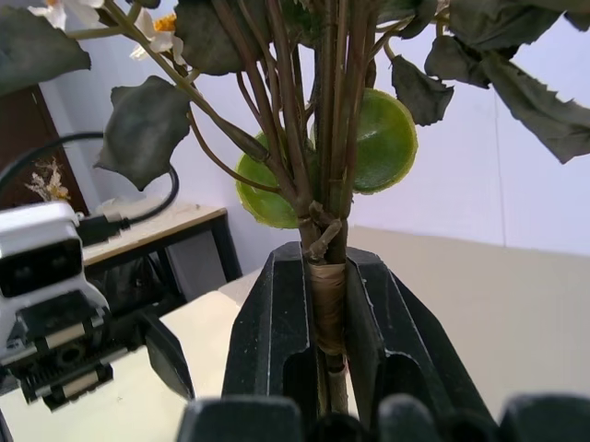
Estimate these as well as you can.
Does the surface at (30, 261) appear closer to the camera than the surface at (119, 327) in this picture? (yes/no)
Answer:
Yes
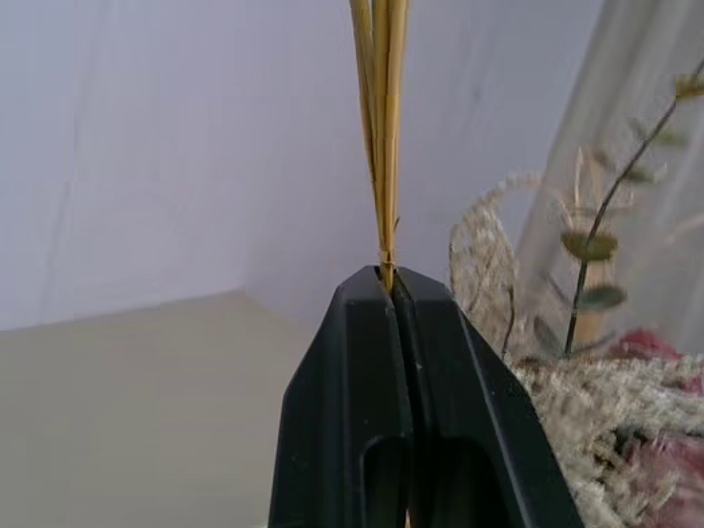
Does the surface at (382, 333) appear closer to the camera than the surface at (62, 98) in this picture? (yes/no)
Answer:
Yes
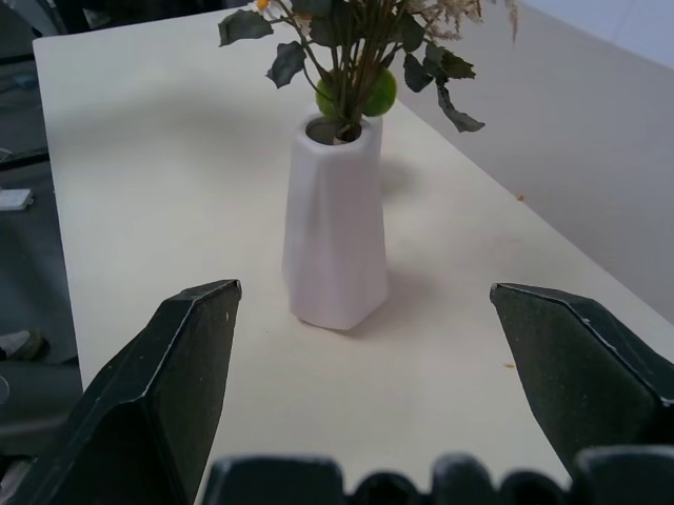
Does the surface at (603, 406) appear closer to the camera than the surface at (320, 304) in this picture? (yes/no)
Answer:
Yes
